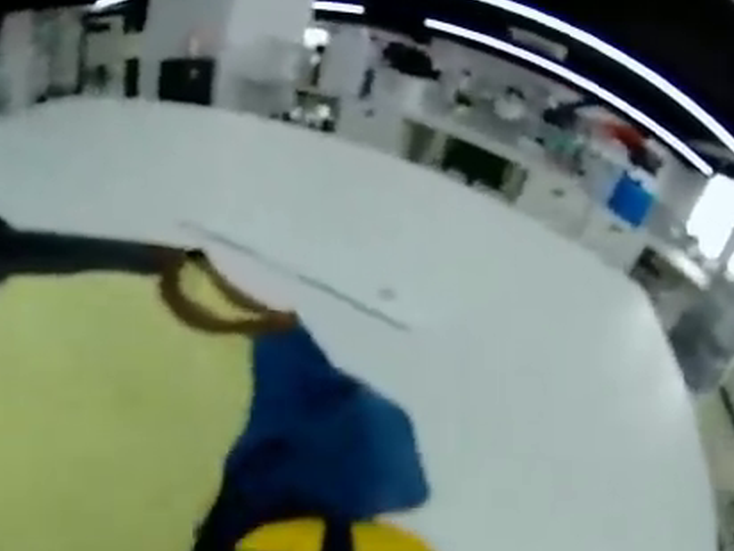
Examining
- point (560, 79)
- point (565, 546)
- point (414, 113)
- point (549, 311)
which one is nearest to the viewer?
point (565, 546)

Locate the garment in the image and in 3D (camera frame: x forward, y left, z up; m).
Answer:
(47, 418), at (0.154, 0.196, -0.078)

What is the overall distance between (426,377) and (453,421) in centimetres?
4.4

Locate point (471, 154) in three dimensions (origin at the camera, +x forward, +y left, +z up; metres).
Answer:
(2.975, -0.882, 1.043)

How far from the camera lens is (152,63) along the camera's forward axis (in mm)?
2340

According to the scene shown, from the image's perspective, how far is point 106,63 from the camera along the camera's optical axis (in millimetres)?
4003

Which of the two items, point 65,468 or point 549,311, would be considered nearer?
point 65,468

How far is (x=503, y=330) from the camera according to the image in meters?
0.379

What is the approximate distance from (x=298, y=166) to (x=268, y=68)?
2.205 meters

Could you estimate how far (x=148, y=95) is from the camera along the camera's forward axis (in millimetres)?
2476

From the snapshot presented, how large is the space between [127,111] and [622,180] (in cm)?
266.6

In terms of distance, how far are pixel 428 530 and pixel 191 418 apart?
0.514 ft

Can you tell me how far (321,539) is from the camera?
0.275 feet

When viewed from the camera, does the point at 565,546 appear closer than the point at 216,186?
Yes

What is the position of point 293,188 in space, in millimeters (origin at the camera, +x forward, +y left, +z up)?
(552, 109, 135)

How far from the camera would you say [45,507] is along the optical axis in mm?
112

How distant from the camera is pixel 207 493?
15.3 cm

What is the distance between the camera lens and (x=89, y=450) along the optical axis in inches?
5.94
